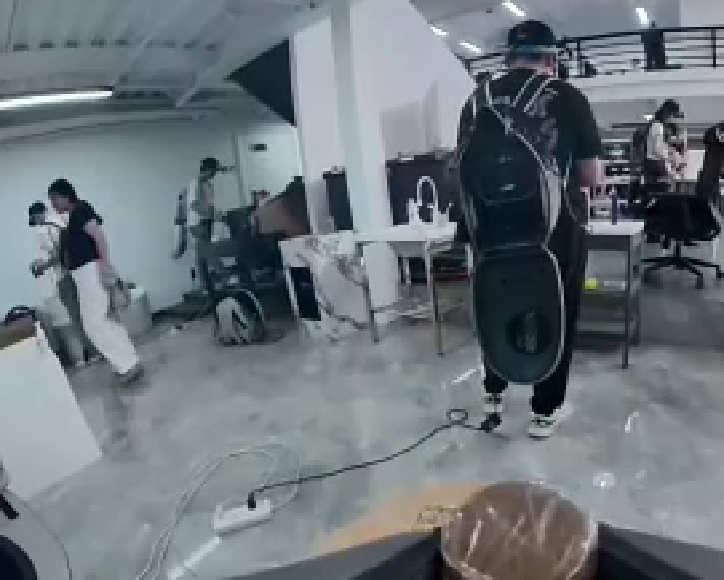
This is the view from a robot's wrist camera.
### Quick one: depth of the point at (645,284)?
Approx. 229.0 cm

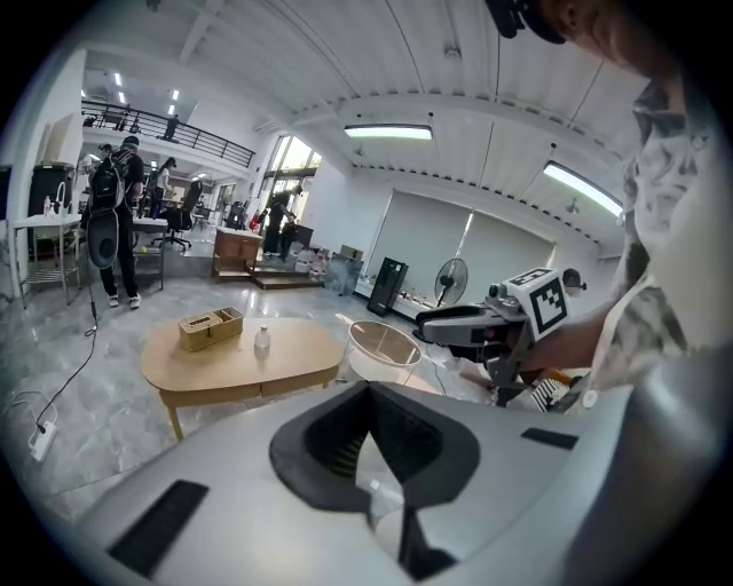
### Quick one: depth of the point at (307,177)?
Approx. 505.0 cm

